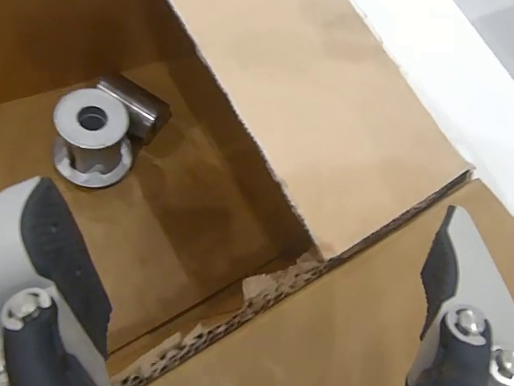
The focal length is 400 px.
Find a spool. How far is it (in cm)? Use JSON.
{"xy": [93, 150], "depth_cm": 26.2}
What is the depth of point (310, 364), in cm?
15.4
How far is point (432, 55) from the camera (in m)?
0.511
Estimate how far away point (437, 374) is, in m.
0.078
